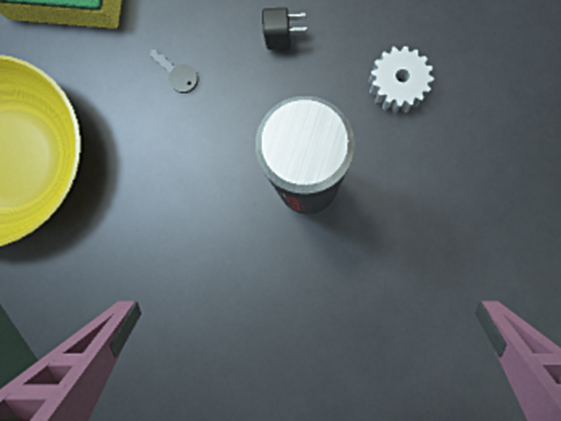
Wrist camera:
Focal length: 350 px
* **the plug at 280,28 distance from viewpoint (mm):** 303
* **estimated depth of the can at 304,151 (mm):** 182
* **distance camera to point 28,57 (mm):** 354
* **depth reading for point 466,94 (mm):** 310
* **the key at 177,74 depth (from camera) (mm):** 334
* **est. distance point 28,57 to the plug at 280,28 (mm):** 241
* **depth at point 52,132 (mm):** 339
